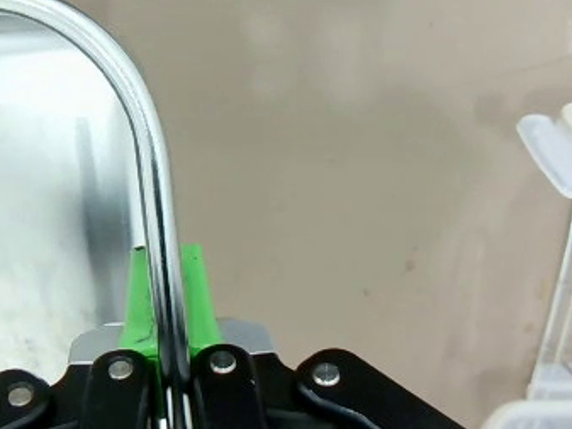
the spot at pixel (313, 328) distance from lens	33.0 cm
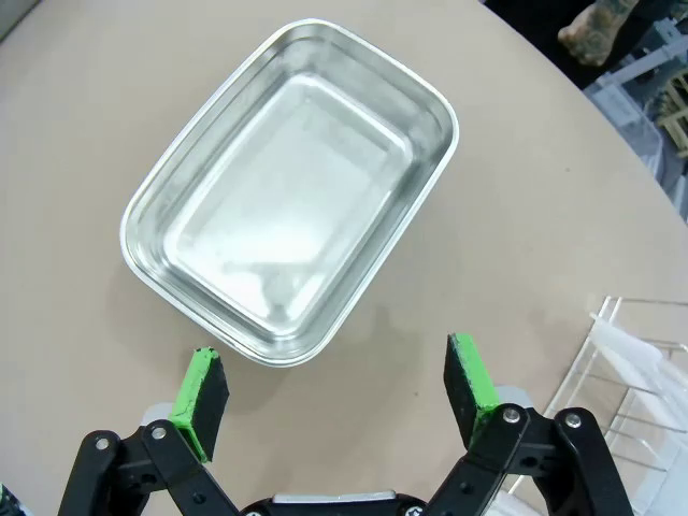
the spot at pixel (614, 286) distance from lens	29.9 cm
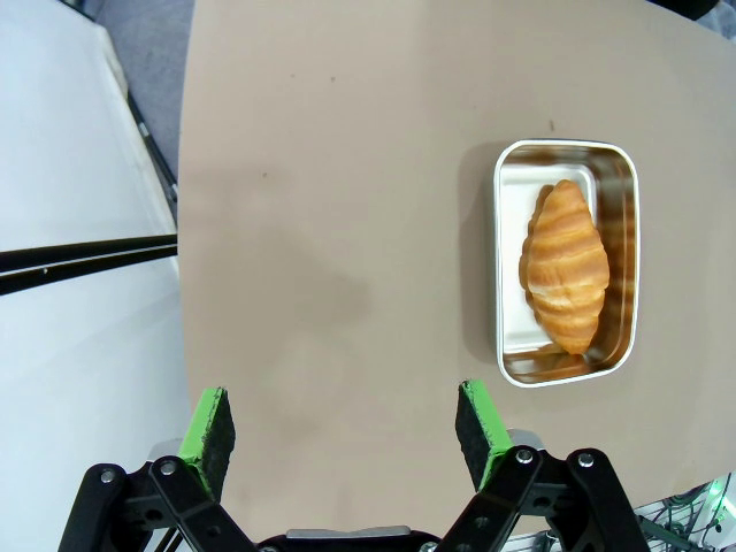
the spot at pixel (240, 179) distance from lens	32.8 cm
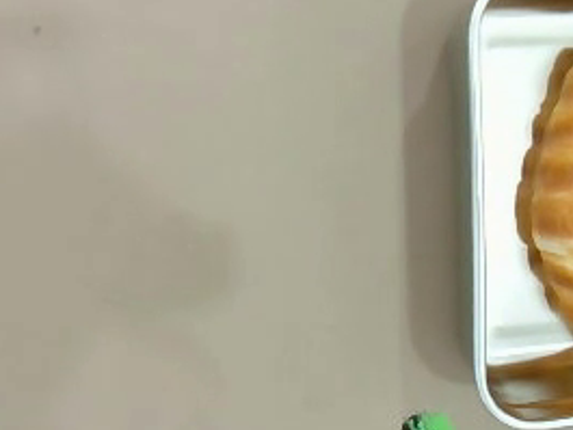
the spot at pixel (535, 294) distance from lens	35.6 cm
